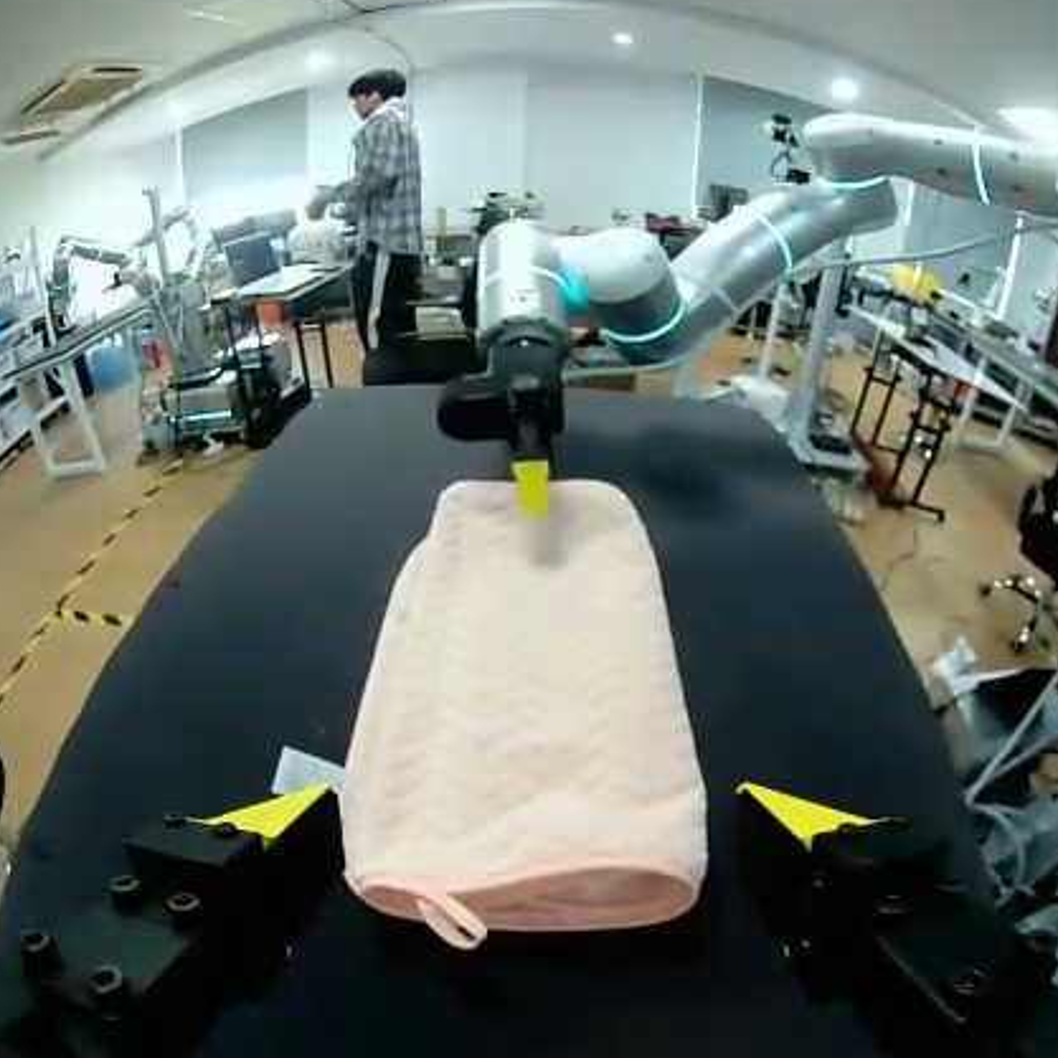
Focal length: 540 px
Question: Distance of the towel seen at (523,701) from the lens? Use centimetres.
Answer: Its depth is about 31.0 centimetres.

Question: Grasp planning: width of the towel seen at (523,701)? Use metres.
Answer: 0.199 metres wide.

